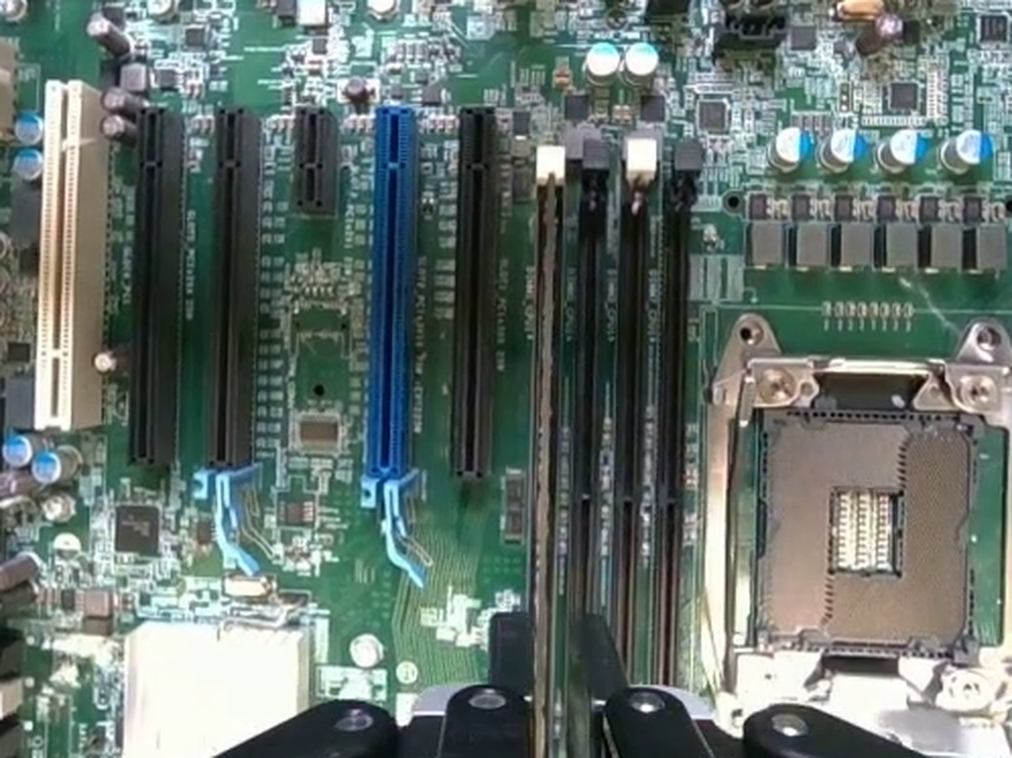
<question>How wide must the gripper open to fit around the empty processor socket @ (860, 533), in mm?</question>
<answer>48 mm</answer>
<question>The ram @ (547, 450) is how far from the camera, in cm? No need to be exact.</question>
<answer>20 cm</answer>
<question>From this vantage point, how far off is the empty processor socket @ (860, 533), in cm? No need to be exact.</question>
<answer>19 cm</answer>
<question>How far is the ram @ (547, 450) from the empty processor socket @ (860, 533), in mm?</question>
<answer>79 mm</answer>
